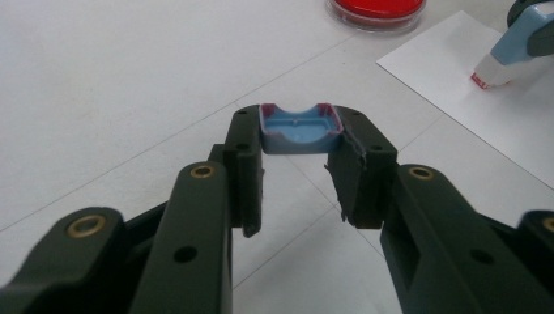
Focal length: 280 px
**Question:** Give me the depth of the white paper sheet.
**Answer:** 17.8 cm

